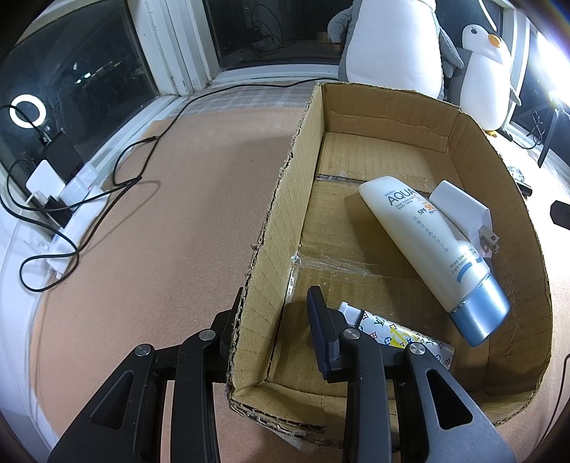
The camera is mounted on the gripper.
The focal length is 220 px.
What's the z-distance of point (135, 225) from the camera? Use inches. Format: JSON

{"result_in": 7.5}

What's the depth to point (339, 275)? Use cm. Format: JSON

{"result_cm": 13.6}

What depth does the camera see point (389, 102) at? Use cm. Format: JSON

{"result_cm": 17.6}

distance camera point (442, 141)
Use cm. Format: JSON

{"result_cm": 18.2}

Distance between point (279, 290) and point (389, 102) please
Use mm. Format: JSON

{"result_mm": 213}

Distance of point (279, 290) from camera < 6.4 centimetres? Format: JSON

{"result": false}

